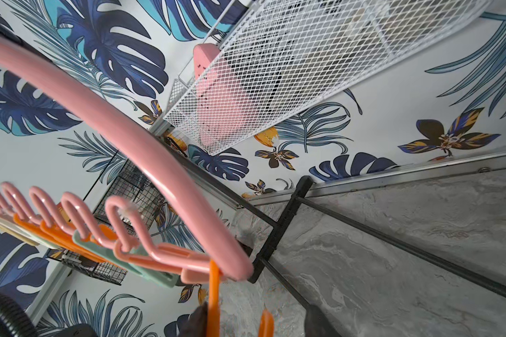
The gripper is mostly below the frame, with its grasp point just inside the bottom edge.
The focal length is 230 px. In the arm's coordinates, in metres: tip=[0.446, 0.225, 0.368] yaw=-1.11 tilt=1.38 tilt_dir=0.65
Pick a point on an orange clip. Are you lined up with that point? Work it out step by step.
Orange clip: pixel (213, 300)
Where the gripper would land, going straight down: (259, 319)
Gap right in the picture ≈ -0.005 m
Gap up in the picture ≈ 0.001 m
Picture right, in the arm's axes = (cos(yaw), sin(yaw)) = (cos(-1.11), sin(-1.11)) = (0.445, -0.896)
Picture up, in the arm's axes = (-sin(yaw), cos(yaw)) = (0.896, 0.445)
Move = gap right × picture right + gap up × picture up = -0.005 × (0.445, -0.896) + 0.001 × (0.896, 0.445) = (-0.001, 0.005) m
Goal = tip + move = (0.446, 0.225) + (-0.001, 0.005) = (0.445, 0.230) m
Length of the move = √((-0.001)² + 0.005²) = 0.005 m
Lined up (within 0.02 m)? 0.005 < 0.02, so yes
